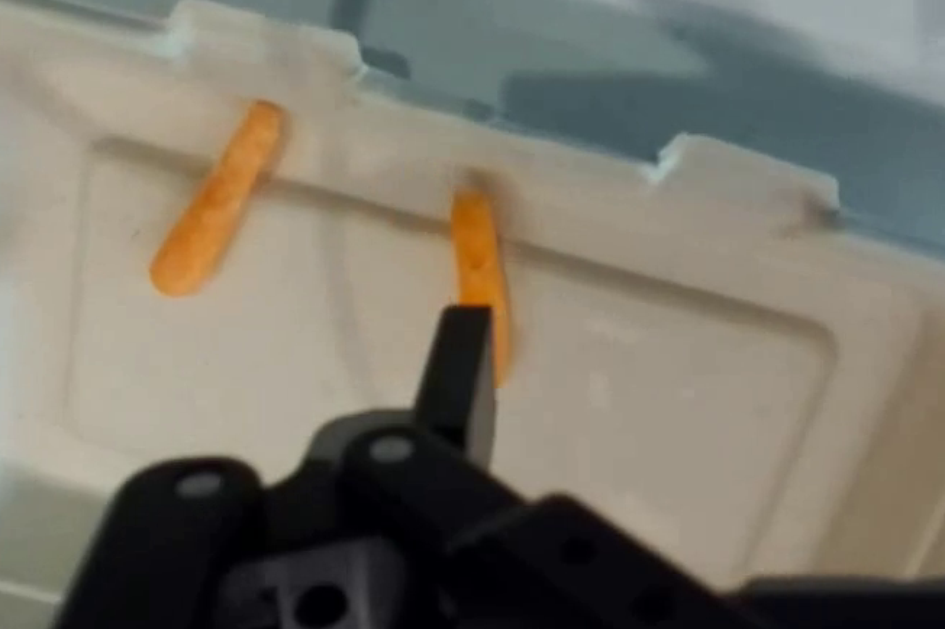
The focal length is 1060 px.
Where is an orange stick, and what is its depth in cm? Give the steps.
Pixel: (196, 242)
Endpoints: (165, 293), (280, 109)
Size in the image = √((280 − 165)² + (293 − 109)²) = 217 px
Physical size ≈ 4.5 cm
Depth = focal length × physical size / size in the image = 1060 × 4.5 / 217 = 22.0 cm
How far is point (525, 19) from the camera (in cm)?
20.0
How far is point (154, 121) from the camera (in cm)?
21.0
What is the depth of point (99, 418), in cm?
24.1
